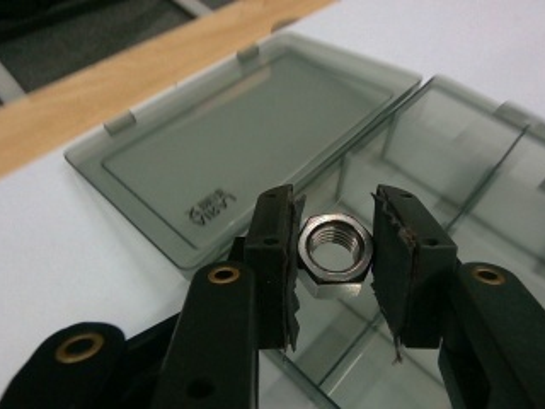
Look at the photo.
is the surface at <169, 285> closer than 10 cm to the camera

nope

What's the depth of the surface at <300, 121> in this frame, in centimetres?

roughly 26.1 cm

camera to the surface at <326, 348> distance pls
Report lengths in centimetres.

roughly 17.4 cm

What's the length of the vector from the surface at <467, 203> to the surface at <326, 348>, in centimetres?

roughly 11.7 cm

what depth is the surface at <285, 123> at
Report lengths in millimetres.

roughly 260 mm

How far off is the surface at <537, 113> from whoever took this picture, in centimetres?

roughly 27.1 cm

